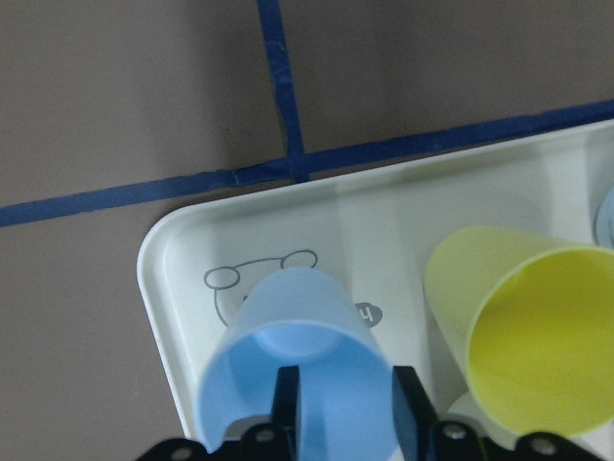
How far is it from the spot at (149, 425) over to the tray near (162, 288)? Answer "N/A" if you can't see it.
8.2 cm
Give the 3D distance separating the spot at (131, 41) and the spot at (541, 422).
23.7 cm
